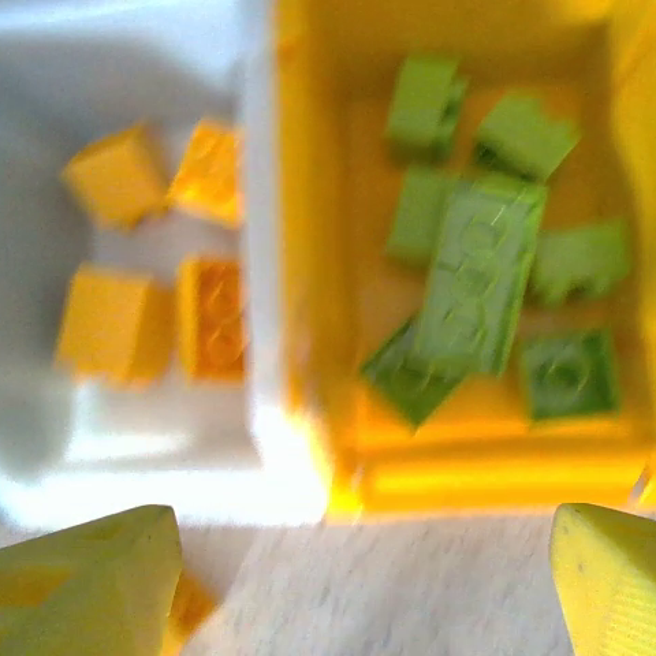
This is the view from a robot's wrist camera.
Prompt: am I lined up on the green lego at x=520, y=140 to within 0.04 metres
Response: No.

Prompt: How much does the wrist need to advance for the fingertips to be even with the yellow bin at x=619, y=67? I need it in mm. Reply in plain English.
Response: Projected onto the approach axis, the distance from the fingertips to the yellow bin at x=619, y=67 comes to 130 millimetres.

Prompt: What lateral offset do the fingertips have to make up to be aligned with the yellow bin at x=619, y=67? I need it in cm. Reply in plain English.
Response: The side-to-side move that centers the gripper on the yellow bin at x=619, y=67 is 8.6 centimetres right.

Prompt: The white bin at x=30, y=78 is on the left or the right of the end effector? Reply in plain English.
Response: The side of the gripper that the white bin at x=30, y=78 is on is the left.

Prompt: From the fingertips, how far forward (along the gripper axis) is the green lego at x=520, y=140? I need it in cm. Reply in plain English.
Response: Measured along the approach axis, the fingertips are short of the green lego at x=520, y=140 by 13.2 centimetres.

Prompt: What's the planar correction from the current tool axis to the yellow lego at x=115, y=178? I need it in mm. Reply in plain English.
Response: The in-plane displacement from the gripper axis to the yellow lego at x=115, y=178 amounts to 101 millimetres left and 33 millimetres up.

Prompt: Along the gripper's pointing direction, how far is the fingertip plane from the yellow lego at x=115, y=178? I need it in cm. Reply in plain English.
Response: Only counting the approach direction, the yellow lego at x=115, y=178 is forward of the fingertip plane by 15.5 centimetres.

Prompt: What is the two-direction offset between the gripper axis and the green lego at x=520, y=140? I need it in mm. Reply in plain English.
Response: The sideways and vertical offset from the gripper's axis to the green lego at x=520, y=140 is 56 millimetres right and 50 millimetres up.

